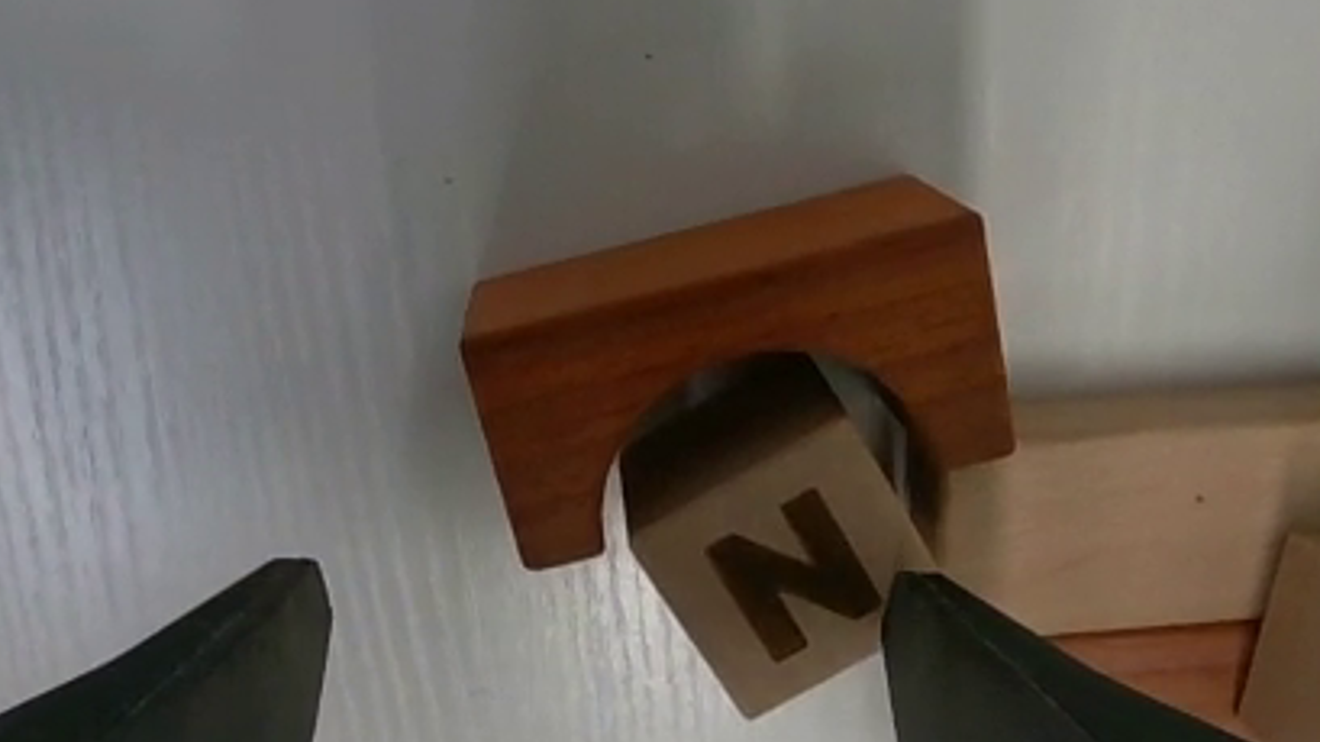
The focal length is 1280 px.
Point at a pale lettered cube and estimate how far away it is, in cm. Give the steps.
Location: (769, 524)
Endpoints: (696, 408), (848, 662)
Apparent size = √((848 − 696)² + (662 − 408)²) = 296 px
Actual size ≈ 3.7 cm
Distance from the camera = focal length × actual size ÷ apparent size = 1280 × 3.7 ÷ 296 = 16.0 cm
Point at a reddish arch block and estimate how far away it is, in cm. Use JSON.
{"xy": [869, 275], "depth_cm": 14.0}
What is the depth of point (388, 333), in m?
0.169
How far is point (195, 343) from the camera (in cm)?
16.7
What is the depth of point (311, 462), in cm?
17.4
